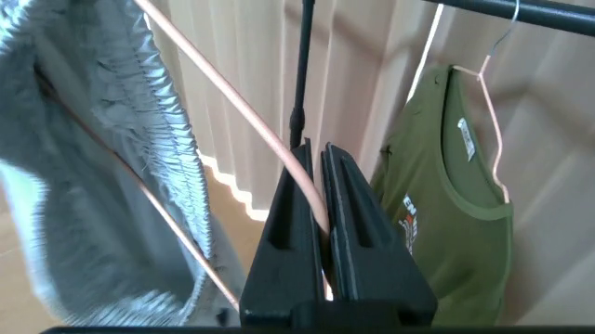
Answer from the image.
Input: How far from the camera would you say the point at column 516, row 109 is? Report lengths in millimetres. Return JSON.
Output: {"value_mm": 468}
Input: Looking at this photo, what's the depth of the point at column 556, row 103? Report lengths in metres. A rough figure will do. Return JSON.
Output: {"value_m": 0.43}
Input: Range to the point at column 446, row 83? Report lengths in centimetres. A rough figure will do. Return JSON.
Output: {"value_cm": 43}
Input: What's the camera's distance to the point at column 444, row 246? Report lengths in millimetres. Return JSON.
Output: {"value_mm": 367}
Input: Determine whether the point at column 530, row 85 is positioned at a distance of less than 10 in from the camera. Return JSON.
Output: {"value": false}
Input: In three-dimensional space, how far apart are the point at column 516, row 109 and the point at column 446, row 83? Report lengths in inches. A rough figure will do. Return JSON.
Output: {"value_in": 6}
